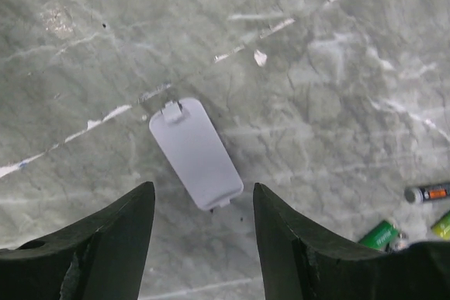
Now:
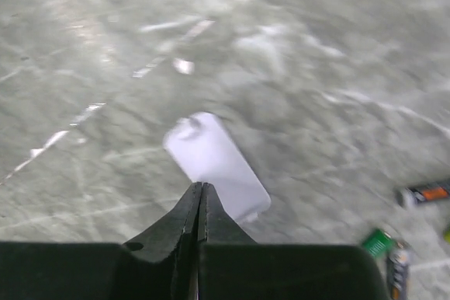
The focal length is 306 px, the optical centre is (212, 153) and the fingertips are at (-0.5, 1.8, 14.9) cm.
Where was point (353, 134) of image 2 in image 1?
[384, 138]
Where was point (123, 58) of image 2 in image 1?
[205, 42]
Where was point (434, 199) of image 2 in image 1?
[435, 198]
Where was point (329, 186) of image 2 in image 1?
[355, 181]
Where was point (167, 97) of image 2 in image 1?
[238, 85]
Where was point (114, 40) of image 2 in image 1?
[201, 23]
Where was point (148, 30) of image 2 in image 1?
[235, 19]
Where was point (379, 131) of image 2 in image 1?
[405, 138]
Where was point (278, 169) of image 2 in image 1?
[319, 163]
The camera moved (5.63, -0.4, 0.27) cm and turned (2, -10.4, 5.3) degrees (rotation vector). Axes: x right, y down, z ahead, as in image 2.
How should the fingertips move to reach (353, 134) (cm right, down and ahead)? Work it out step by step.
Match in image 1: (384, 138)
Lens distortion: small
Corrected for the turn = (384, 138) rotated by (-2, 10.4, -5.3) degrees = (464, 127)
Parallax in x = 464 - 353 = 111 px
Pixels from centre = 464 - 212 = 252 px
Depth = (focal length · move right - pixels from centre · move ahead) / parallax = (306 · 5.63 - 252 · 0.27) / 111 = (1722.78 - 68.04) / 111 = 1654.74 / 111 = 14.9 cm
Right of the camera = (x - centre x) · depth / focal length = (353 - 212) · 14.9 / 306 = 6.9 cm
Down from the camera = (y - centre y) · depth / focal length = (134 - 153) · 14.9 / 306 = -0.9 cm
From the fingertips = (right, down, depth) - fingertips = (6.9, -0.9, 14.9) - (-0.5, 1.8, 14.9) = (7.4, -2.7, 0.0) cm
Would closing now pinch that exact spot? no
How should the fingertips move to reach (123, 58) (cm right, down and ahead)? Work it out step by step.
Match in image 1: (205, 42)
Lens distortion: small
Corrected for the turn = (205, 42) rotated by (-2, 10.4, -5.3) degrees = (251, 52)
Parallax in x = 251 - 123 = 128 px
Pixels from centre = 251 - 212 = 39 px
Depth = (focal length · move right - pixels from centre · move ahead) / parallax = (306 · 5.63 - 39 · 0.27) / 128 = (1722.78 - 10.53) / 128 = 1712.25 / 128 = 13.4 cm
Right of the camera = (x - centre x) · depth / focal length = (123 - 212) · 13.4 / 306 = -3.9 cm
Down from the camera = (y - centre y) · depth / focal length = (58 - 153) · 13.4 / 306 = -4.2 cm
From the fingertips = (right, down, depth) - fingertips = (-3.9, -4.2, 13.4) - (-0.5, 1.8, 14.9) = (-3.4, -6.0, -1.5) cm
Would closing now pinch that exact spot? no
